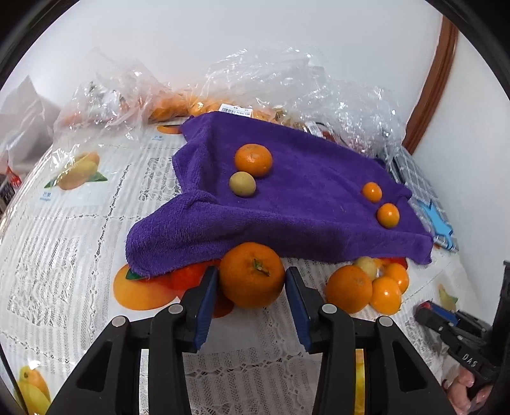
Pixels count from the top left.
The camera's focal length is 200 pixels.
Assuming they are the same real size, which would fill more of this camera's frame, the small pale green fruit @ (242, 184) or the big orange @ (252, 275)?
The big orange

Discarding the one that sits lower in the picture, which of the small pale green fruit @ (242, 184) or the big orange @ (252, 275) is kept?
The small pale green fruit

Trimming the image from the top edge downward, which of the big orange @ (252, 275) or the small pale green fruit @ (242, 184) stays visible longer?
The big orange

